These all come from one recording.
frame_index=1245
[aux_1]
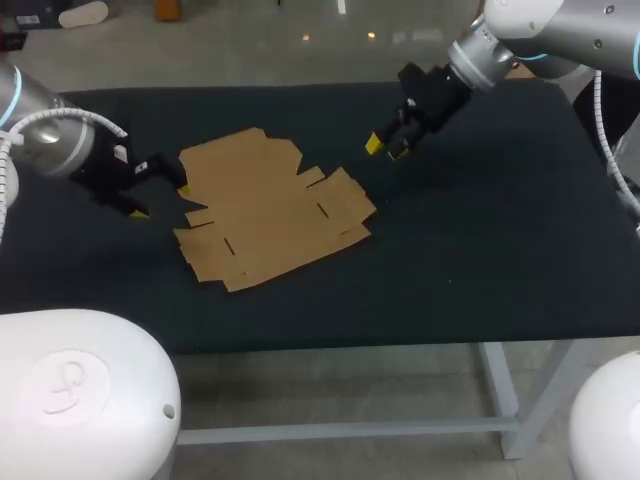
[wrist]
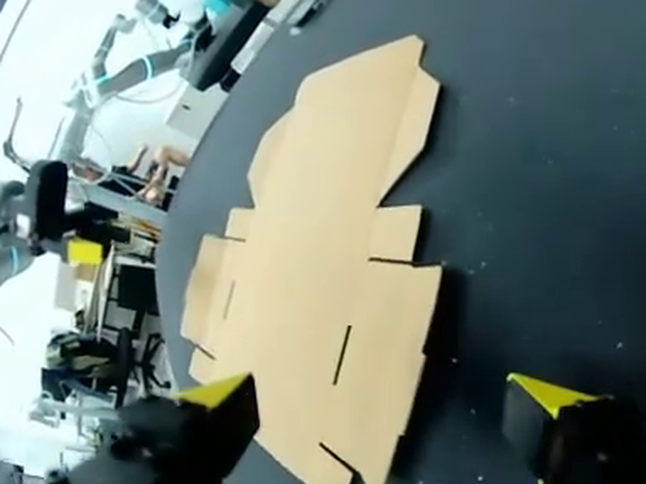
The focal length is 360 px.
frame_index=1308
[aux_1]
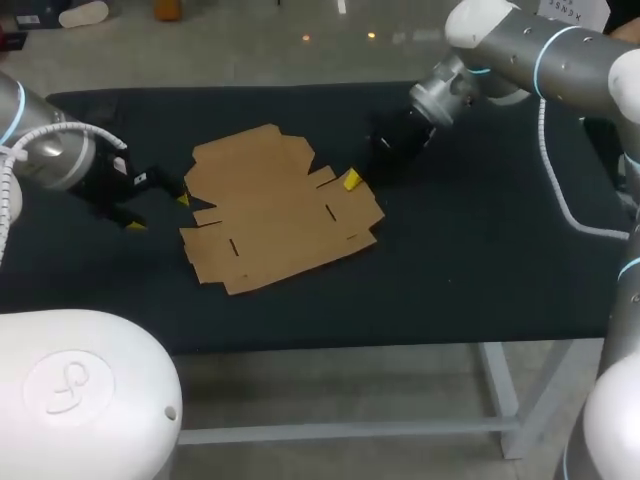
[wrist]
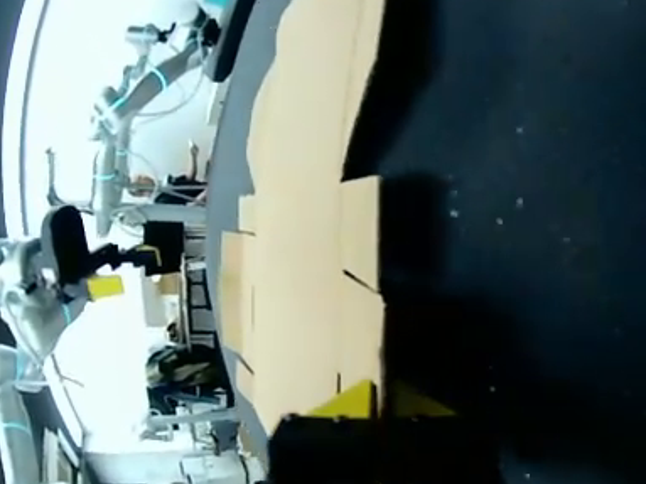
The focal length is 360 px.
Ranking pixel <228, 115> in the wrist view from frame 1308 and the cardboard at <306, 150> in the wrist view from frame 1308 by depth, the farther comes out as pixel <228, 115> in the wrist view from frame 1308.
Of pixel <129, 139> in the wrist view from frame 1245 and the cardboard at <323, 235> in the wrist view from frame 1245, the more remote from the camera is pixel <129, 139> in the wrist view from frame 1245.
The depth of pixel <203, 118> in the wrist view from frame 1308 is 286.6 centimeters.
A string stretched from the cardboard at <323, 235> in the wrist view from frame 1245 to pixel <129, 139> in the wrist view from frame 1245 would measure 309.6 centimeters.
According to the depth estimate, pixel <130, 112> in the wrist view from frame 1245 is 258.2 centimeters from the camera.
